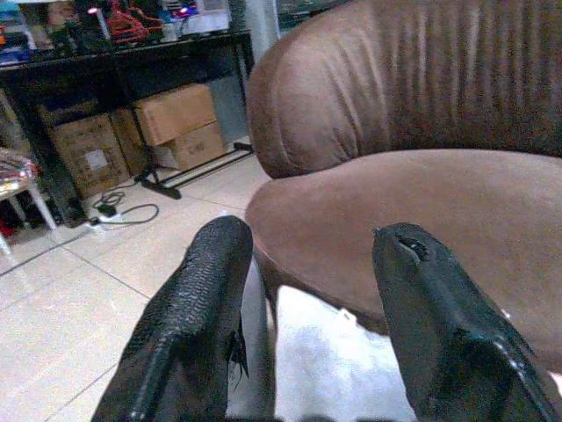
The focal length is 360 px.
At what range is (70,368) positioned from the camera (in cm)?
91.2

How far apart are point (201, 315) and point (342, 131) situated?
0.787 m

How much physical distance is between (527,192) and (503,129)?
266 millimetres

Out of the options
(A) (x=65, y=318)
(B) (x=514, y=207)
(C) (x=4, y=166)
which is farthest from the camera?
(C) (x=4, y=166)

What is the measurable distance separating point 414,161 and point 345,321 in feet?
1.380

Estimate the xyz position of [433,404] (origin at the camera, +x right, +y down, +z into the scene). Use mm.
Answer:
(29, 37, 68)

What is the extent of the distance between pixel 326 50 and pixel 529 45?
0.394m

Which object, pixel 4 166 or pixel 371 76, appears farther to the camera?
pixel 4 166

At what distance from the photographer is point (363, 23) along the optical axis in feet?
2.661

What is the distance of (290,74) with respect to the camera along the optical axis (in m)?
0.744

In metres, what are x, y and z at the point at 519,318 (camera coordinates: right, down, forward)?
(0.249, 0.116, 0.375)

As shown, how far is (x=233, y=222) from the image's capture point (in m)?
0.097

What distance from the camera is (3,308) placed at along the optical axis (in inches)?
47.09

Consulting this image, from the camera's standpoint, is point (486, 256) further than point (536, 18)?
No

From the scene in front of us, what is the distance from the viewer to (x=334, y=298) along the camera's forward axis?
47.9cm

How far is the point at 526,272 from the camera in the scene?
0.403m

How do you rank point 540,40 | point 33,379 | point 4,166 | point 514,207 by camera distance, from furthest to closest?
point 4,166
point 33,379
point 540,40
point 514,207

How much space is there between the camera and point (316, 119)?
76.9 cm

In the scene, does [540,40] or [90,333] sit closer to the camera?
[540,40]

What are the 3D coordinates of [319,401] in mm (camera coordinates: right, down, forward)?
(38, 209, 386)

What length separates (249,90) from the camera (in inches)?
30.15

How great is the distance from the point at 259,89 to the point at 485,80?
46.6 centimetres

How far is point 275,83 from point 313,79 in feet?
0.288
